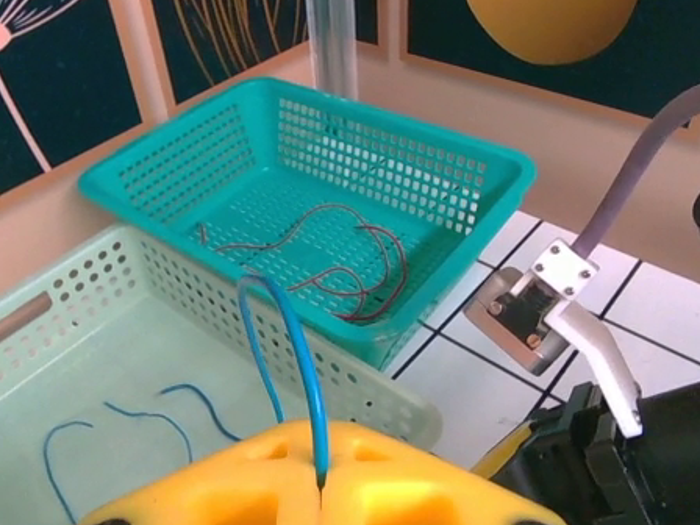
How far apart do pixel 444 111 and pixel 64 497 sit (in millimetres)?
552

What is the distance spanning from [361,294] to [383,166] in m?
0.147

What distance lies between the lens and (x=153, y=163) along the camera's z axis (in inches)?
23.92

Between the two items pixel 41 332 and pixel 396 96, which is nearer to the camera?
pixel 41 332

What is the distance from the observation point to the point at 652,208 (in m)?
0.627

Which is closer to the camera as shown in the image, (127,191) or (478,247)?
(478,247)

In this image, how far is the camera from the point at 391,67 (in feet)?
2.447

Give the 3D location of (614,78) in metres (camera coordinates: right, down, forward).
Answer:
(0.247, -0.172, 0.582)

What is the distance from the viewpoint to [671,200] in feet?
2.003

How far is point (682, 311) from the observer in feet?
1.799

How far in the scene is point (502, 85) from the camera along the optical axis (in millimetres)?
662

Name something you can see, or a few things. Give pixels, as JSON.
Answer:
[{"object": "blue cable", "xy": [305, 364]}]

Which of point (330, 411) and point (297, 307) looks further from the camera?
point (330, 411)

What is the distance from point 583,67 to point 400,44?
8.56 inches

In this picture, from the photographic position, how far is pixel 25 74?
50.0cm

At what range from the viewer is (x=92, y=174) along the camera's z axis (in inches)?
21.90

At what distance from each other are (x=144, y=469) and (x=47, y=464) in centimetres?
7.4

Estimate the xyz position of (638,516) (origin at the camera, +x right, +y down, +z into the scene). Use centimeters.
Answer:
(9.4, 8.3, 21.2)
